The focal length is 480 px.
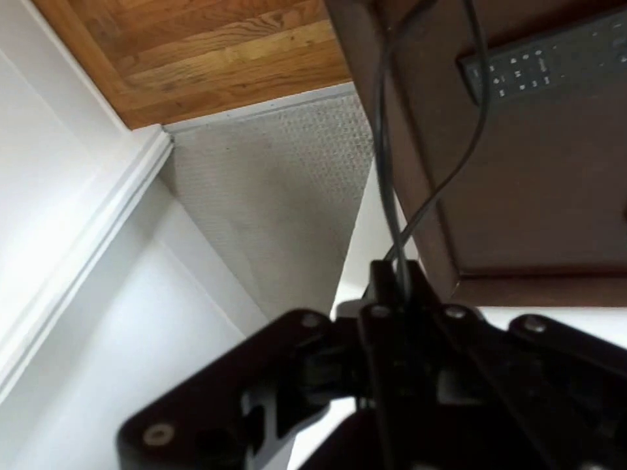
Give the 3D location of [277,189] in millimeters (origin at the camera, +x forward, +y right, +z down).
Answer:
(1609, -123, -153)

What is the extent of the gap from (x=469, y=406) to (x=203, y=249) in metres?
1.928

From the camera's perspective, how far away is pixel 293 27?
114.6 centimetres

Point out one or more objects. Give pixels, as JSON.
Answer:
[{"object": "cable", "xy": [381, 137]}]

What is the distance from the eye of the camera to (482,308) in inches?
24.55

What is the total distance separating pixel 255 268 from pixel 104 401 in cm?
78.6

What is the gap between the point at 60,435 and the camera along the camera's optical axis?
131.5 cm

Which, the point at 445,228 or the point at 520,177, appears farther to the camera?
the point at 445,228

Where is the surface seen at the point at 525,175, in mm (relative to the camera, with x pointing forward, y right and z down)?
(480, 210, -59)

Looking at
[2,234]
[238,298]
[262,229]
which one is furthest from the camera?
[238,298]

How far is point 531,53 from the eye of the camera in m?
0.370

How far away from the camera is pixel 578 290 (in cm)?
56.8

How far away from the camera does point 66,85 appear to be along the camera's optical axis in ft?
4.671

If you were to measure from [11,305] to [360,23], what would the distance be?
1.147m

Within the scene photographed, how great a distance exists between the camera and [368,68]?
416 mm

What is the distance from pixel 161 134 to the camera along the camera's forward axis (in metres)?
1.561

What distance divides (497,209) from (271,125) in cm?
97.1

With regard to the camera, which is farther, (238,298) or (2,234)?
(238,298)
